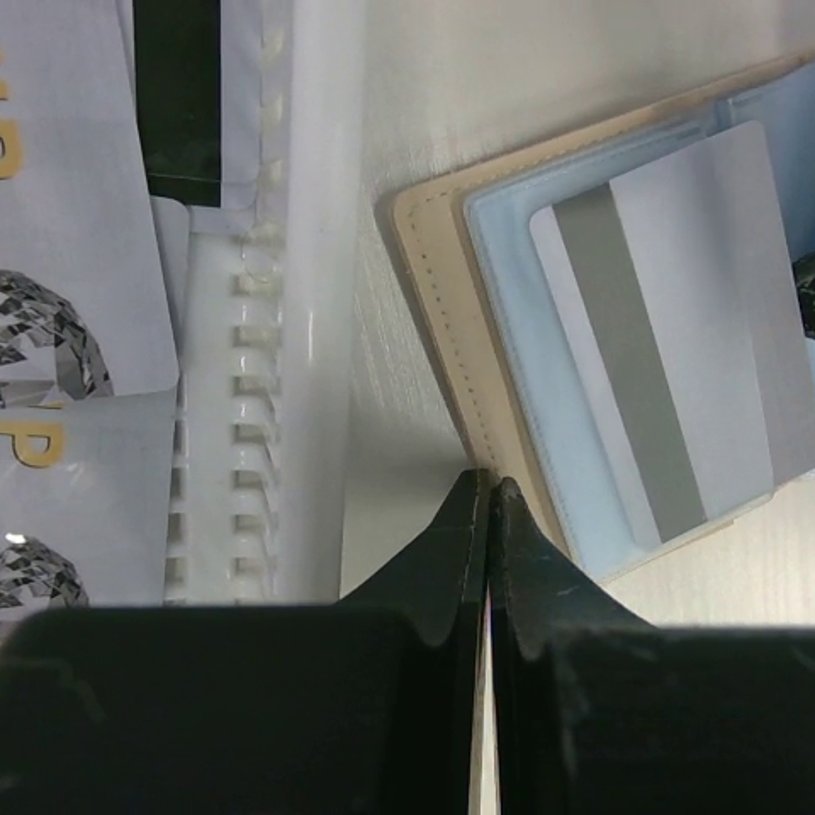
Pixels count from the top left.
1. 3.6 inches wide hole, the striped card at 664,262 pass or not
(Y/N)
Y
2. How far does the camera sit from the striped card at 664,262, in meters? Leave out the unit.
0.15
